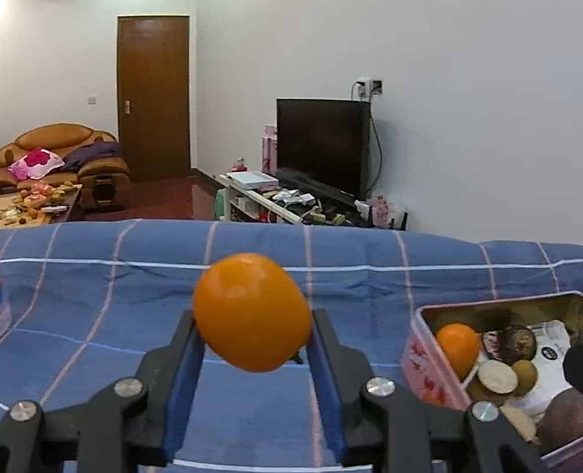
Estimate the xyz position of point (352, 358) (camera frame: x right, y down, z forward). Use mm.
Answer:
(17, 34, 94)

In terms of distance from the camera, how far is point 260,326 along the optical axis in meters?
0.099

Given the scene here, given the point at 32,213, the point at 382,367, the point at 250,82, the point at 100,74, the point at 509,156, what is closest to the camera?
the point at 382,367

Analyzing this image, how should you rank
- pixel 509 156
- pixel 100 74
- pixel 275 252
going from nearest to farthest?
pixel 275 252 < pixel 509 156 < pixel 100 74

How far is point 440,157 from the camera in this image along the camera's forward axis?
1.325 metres

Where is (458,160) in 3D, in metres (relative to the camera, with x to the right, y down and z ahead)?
(0.647, -0.285, 1.249)

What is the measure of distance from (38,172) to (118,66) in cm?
169.2

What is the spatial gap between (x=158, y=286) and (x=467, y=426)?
28.0cm

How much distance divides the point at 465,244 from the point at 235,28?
3.175m

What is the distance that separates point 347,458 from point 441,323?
219mm

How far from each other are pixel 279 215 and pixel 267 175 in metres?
0.543

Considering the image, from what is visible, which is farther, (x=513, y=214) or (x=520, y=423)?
(x=513, y=214)

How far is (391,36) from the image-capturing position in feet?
4.581

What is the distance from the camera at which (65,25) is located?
2941 mm

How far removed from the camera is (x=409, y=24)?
1292 mm

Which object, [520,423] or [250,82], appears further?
[250,82]

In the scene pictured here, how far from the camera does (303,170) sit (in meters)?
1.941

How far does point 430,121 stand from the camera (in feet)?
4.373

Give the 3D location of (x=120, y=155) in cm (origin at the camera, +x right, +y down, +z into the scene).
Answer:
(-168.8, -80.8, 319.5)

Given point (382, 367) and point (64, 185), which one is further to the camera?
point (64, 185)

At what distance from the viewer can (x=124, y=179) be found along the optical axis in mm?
2956

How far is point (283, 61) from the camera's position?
2.227 metres

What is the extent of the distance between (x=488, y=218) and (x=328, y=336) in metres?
1.286
